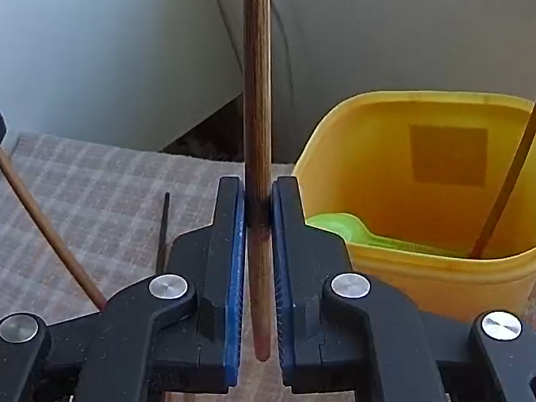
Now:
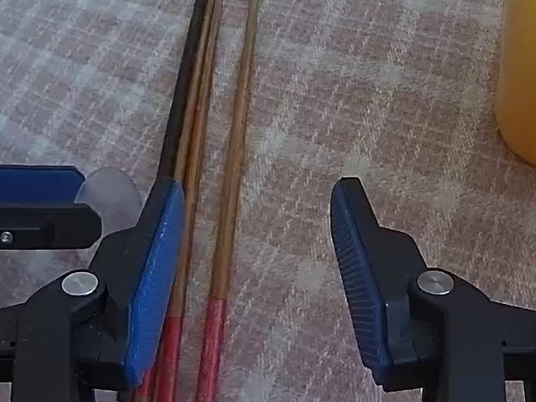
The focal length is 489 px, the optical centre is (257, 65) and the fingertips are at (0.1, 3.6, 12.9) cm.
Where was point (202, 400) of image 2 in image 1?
out of view
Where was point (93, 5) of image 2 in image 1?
[87, 259]
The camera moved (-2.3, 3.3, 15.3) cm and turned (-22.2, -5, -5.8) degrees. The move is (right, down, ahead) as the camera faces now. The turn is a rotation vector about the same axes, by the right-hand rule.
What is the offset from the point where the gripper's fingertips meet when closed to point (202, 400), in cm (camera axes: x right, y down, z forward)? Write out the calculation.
Same point in image 1: out of view, so can't triangulate
Estimated depth ≈ 14.9 cm
Right of the camera ≈ -2.0 cm
Down from the camera ≈ 12.4 cm
Offset = (right, down, depth) - fingertips = (-2.0, 12.4, 14.9) - (0.1, 3.6, 12.9) = (-2.1, 8.8, 2.0) cm
Between the fingers? no
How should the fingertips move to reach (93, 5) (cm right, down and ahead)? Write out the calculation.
Same point in image 1: (87, 259)
Lens distortion: too large to triangulate
Estimated depth ≈ 29.4 cm
Right of the camera ≈ -10.3 cm
Down from the camera ≈ -3.8 cm
Offset = (right, down, depth) - fingertips = (-10.3, -3.8, 29.4) - (0.1, 3.6, 12.9) = (-10.4, -7.4, 16.5) cm
Between the fingers? no
